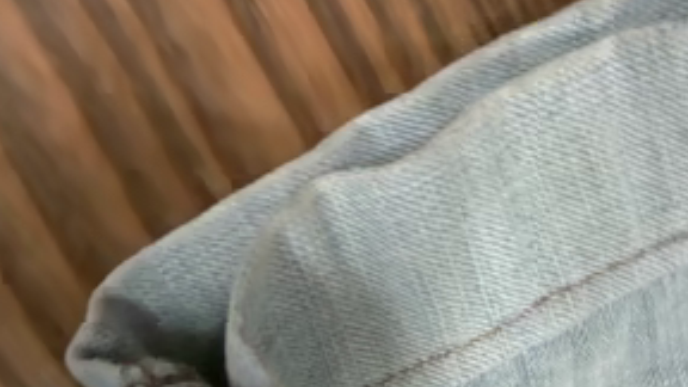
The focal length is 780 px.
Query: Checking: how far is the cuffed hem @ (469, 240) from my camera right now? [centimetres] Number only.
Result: 9.9
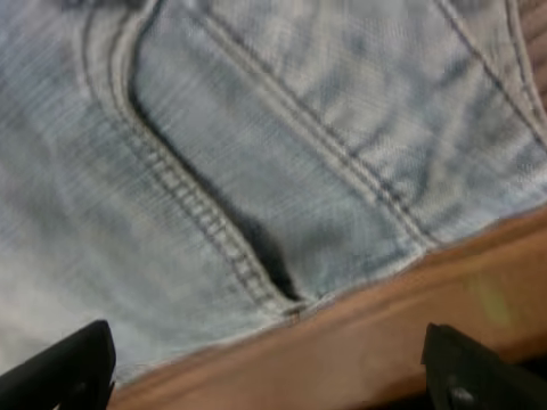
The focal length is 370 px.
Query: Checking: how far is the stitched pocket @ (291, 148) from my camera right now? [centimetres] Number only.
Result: 11.4
